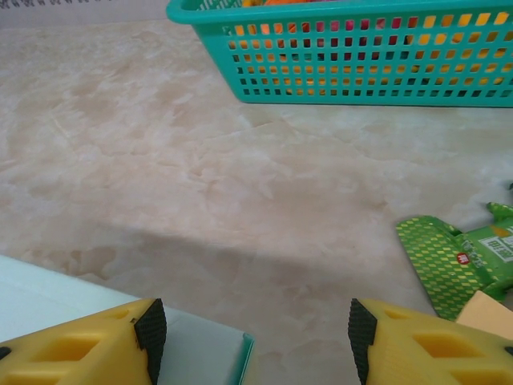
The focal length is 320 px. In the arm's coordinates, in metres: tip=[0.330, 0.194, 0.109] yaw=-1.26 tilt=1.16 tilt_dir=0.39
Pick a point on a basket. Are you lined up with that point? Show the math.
Basket: at (405, 52)
Where the gripper would land if lowered vertically: (289, 380)
Offset right in the image ≈ 0.111 m
Offset up in the image ≈ 0.210 m
Image right, in the arm's axes = (cos(yaw), sin(yaw)) = (cos(-1.26), sin(-1.26)) = (0.306, -0.952)
Image up, in the arm's axes = (-sin(yaw), cos(yaw)) = (0.952, 0.306)
Move = offset right × image right + offset up × image up = 0.111 × (0.306, -0.952) + 0.210 × (0.952, 0.306) = (0.234, -0.041) m
New position = tip + move = (0.330, 0.194) + (0.234, -0.041) = (0.564, 0.153) m
Length of the move = √(0.234² + (-0.041)²) = 0.238 m
Lined up (within 0.02 m)? 0.238 ≥ 0.02, so no
